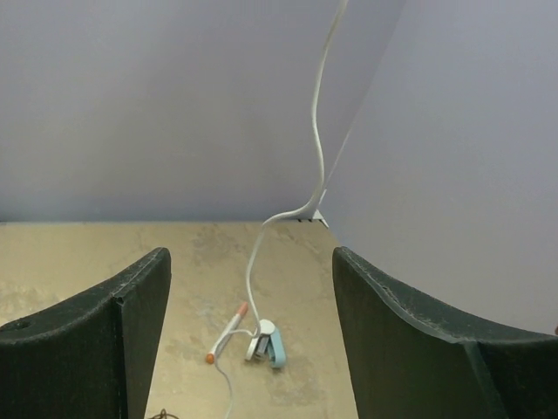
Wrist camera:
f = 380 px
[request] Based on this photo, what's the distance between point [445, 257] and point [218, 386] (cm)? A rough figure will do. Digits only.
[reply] 40
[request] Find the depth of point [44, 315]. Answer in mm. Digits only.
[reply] 80
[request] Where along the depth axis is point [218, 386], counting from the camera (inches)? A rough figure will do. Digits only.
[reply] 19
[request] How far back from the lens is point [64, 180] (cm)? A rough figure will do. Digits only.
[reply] 64
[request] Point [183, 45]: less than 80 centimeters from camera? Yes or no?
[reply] Yes.
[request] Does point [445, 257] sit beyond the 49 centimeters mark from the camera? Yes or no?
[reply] Yes.
